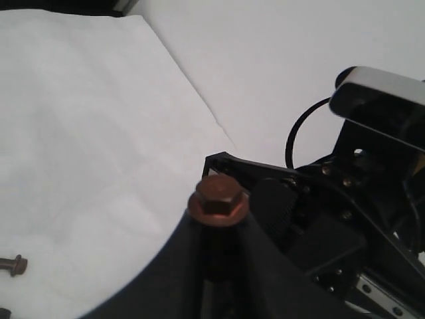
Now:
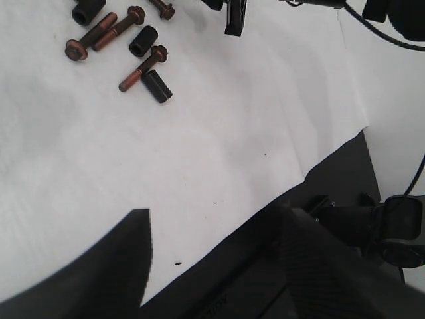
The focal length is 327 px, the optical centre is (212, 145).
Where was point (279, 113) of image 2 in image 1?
hidden
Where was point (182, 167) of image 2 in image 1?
out of view
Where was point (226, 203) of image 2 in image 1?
out of view
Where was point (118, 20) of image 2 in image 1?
out of view
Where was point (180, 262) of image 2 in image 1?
out of view
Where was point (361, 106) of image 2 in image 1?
hidden
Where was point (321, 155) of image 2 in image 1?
hidden
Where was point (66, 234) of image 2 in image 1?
out of view
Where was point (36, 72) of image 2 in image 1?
out of view
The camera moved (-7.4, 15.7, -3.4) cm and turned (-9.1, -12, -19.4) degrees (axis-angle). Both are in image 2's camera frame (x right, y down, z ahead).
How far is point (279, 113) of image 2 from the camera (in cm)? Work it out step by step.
In image 1: hidden, so can't triangulate
Estimated depth ~ 53.7 cm
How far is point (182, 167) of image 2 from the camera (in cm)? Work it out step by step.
In image 1: out of view, so can't triangulate
Estimated depth ~ 37.6 cm
